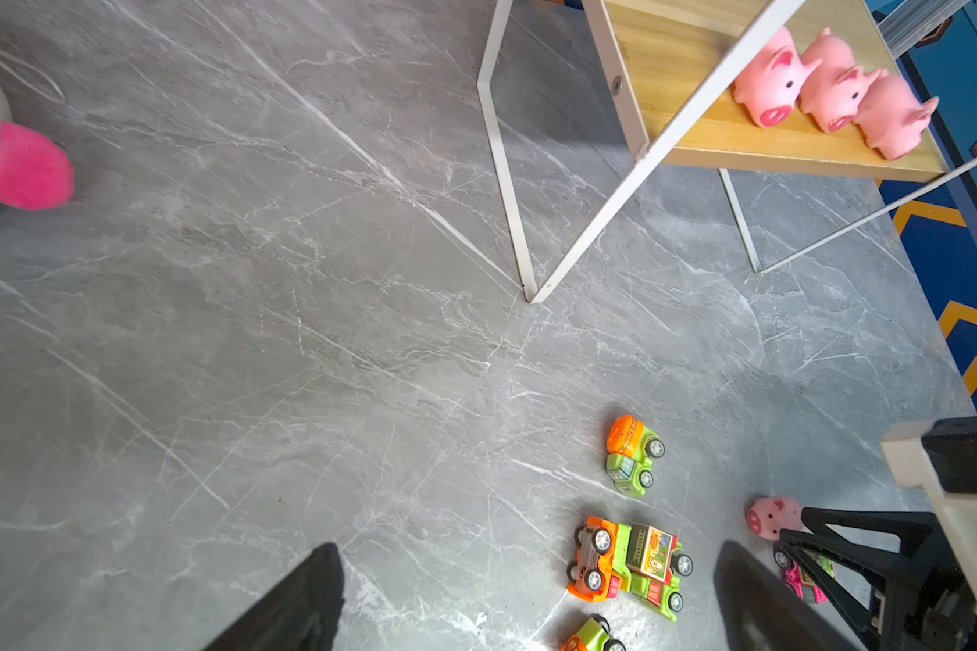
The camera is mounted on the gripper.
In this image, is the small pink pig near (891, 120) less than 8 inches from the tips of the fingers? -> no
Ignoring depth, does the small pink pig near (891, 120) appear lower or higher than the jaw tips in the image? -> higher
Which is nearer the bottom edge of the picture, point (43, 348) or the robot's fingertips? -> the robot's fingertips
